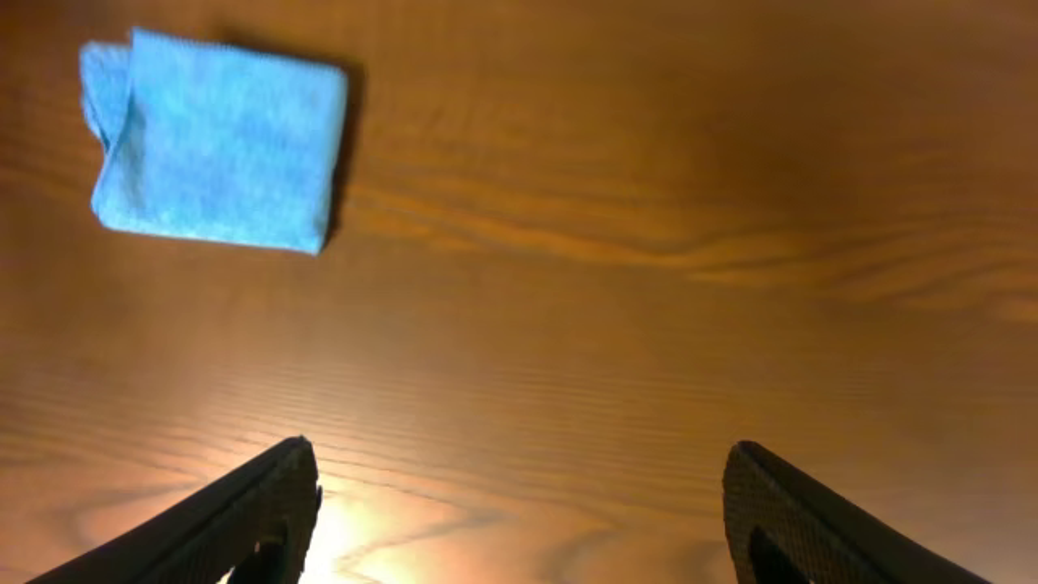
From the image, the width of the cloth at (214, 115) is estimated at 15.8 centimetres.
